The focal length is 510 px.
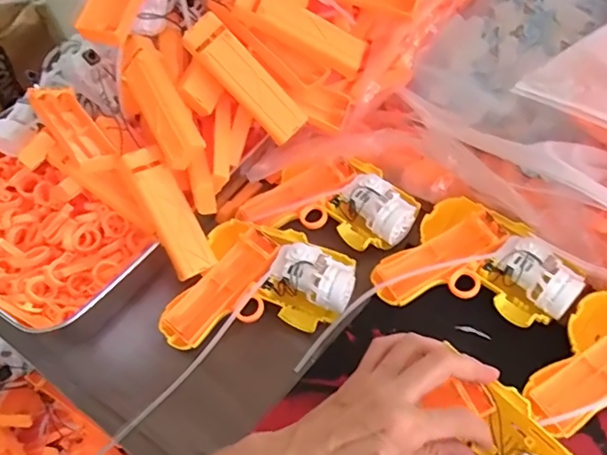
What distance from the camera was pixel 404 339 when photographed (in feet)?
1.12

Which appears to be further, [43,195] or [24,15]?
[24,15]

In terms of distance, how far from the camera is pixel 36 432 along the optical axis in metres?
0.50

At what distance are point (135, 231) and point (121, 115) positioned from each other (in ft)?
0.34

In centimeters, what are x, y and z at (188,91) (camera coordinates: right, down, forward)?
(-9.2, -10.9, 42.7)

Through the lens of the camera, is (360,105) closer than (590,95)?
No

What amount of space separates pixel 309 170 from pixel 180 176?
0.12m

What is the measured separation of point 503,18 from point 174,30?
0.29 meters

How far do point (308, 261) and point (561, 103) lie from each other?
0.22 meters

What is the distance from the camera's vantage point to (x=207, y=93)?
433mm

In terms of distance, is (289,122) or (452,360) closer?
(452,360)

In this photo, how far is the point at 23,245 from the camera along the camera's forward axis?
0.49m

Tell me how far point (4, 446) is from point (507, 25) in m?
0.58

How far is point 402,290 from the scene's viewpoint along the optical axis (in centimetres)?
41.3

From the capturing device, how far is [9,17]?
887 millimetres

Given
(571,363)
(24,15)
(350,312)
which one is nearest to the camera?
(571,363)

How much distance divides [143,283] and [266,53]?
22.4cm

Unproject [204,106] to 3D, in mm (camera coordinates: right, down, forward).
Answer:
(-81, -99, 434)

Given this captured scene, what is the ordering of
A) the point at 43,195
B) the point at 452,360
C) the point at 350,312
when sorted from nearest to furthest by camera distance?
the point at 452,360 < the point at 350,312 < the point at 43,195

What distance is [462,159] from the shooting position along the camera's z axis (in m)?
0.41

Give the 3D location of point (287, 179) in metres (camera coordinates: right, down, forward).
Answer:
(-0.015, -0.046, 0.500)

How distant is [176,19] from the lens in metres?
0.45

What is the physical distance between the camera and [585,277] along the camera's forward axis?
394 mm
